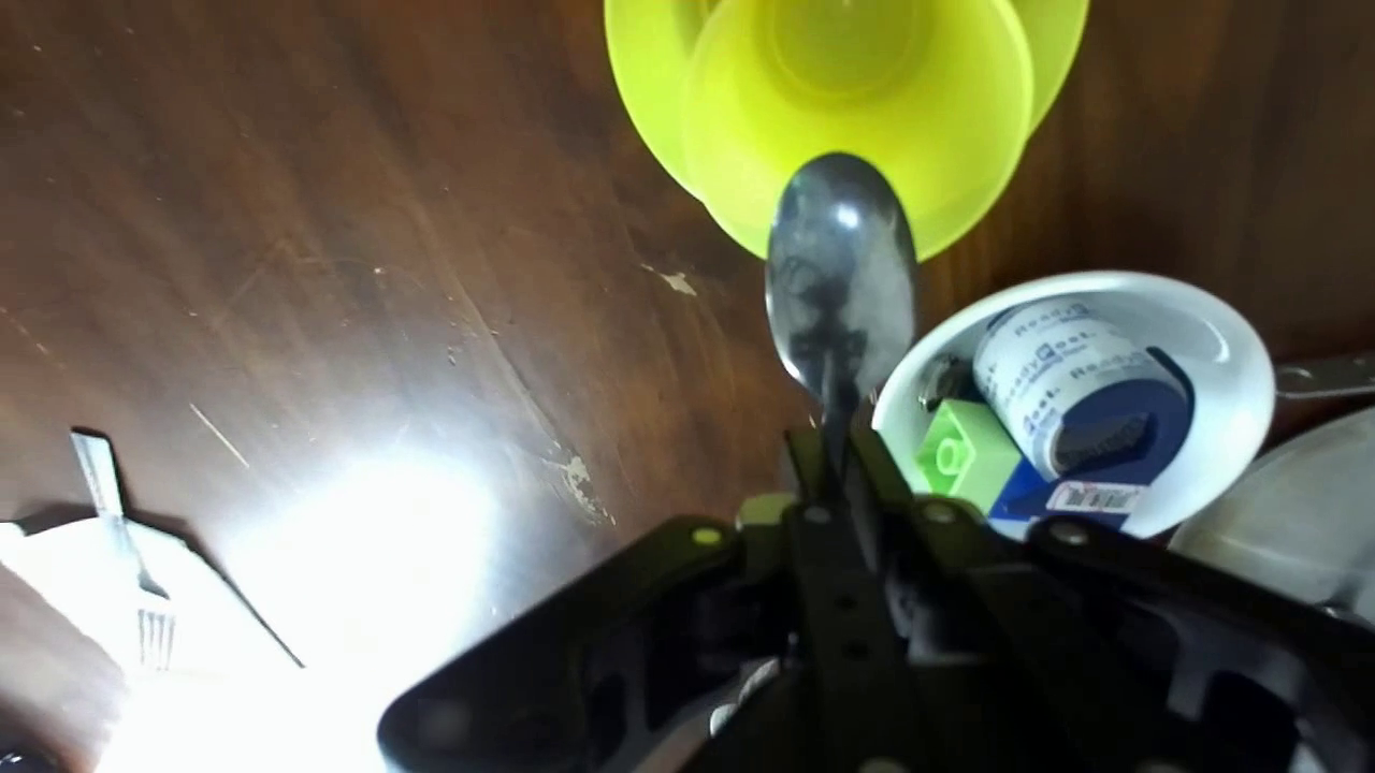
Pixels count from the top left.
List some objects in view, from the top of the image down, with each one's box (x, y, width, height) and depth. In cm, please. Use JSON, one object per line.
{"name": "yellow plastic cup", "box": [681, 0, 352, 260], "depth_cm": 23.6}
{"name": "white bowl", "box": [872, 272, 403, 265], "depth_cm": 27.9}
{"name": "green toy block", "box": [916, 399, 106, 116], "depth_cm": 29.1}
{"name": "silver fork", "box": [71, 429, 105, 241], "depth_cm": 52.4}

